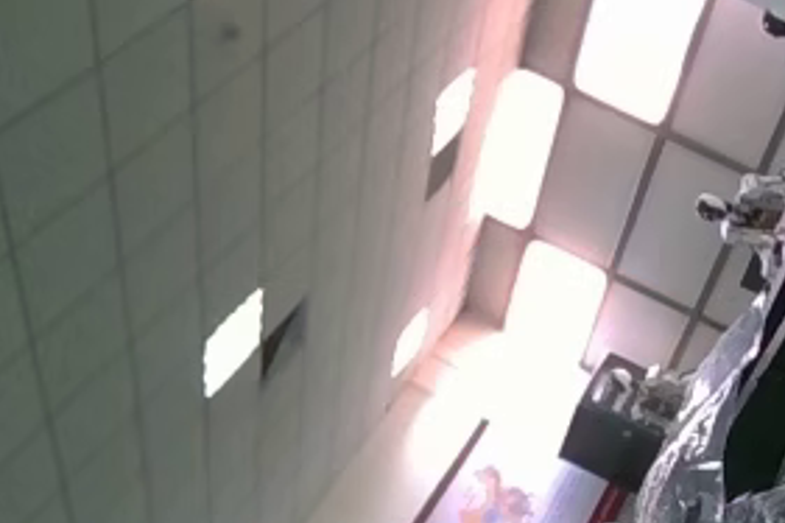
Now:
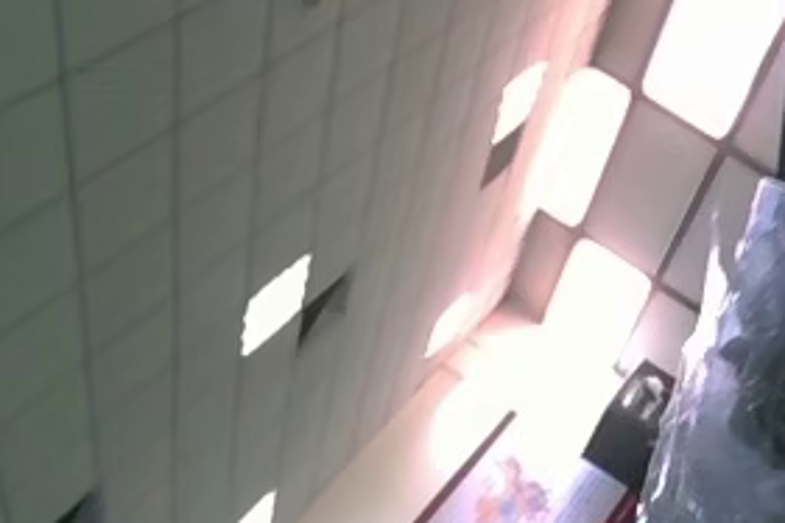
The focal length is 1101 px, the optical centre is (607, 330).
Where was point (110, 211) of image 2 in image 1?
[53, 268]
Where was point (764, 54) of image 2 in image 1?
[691, 34]
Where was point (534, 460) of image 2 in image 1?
[512, 466]
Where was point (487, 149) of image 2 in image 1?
[427, 162]
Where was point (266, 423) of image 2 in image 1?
[239, 462]
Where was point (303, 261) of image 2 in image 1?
[255, 296]
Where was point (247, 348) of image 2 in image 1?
[210, 389]
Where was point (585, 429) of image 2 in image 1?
[558, 429]
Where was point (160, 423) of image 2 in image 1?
[131, 476]
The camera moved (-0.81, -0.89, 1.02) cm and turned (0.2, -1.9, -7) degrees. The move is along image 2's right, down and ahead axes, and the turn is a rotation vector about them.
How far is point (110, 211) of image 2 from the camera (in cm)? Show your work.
In image 1: (53, 268)
Lens distortion: small
Corrected for the turn = (53, 268) rotated by (-0.2, 1.9, 7) degrees = (109, 209)
Shift in y = 209 − 211 = -2 px, too small to triangulate
Depth ≈ 460.4 cm
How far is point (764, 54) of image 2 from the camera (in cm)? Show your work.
In image 1: (691, 34)
Lens distortion: small
Corrected for the turn = (691, 34) rotated by (-0.2, 1.9, 7) degrees = (763, 52)
Shift in y = 52 − 54 = -2 px, too small to triangulate
Depth ≈ 822.0 cm
